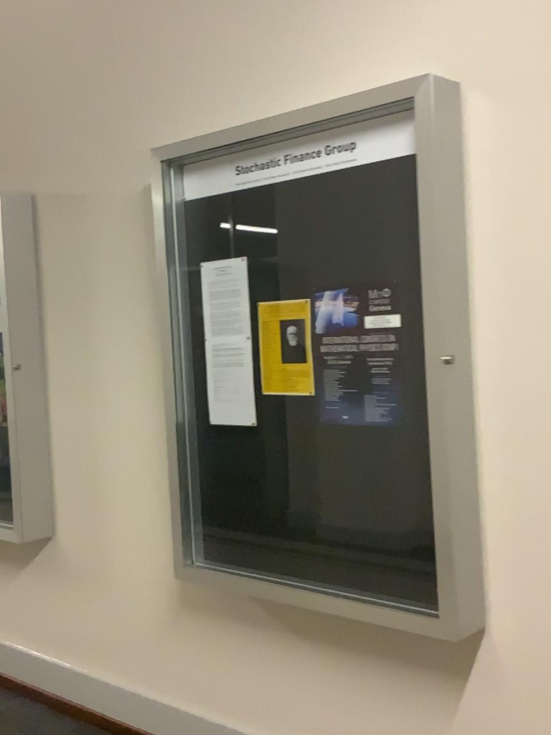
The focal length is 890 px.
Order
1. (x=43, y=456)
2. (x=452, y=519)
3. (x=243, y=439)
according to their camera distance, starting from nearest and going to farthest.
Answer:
(x=452, y=519), (x=243, y=439), (x=43, y=456)

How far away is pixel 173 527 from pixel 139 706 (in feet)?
2.63

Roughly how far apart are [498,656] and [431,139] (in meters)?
1.41

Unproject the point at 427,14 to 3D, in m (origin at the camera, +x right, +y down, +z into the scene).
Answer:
(0.42, -0.97, 2.46)

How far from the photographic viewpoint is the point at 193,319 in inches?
119

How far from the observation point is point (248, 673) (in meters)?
3.08

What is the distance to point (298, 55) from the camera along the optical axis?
2752 mm

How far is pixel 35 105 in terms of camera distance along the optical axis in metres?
3.66

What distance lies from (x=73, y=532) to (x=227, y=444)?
1.08m

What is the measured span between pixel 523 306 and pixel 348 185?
62 cm

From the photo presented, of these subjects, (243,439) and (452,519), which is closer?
(452,519)

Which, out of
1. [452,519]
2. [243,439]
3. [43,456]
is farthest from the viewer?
[43,456]

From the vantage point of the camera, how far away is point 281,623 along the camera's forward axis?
296cm

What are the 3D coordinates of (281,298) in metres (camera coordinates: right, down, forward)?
(0.02, -0.22, 2.79)

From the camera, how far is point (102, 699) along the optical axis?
3.60 metres

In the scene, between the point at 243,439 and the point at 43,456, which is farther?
the point at 43,456

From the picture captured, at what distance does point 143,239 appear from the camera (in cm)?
328

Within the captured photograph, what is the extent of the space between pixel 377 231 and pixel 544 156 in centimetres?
49

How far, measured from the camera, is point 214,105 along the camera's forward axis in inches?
118

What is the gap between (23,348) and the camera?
3622 millimetres

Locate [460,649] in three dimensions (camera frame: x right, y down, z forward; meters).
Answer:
(0.52, 0.78, 2.53)

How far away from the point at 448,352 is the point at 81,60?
2.02 meters

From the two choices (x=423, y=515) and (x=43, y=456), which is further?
(x=43, y=456)
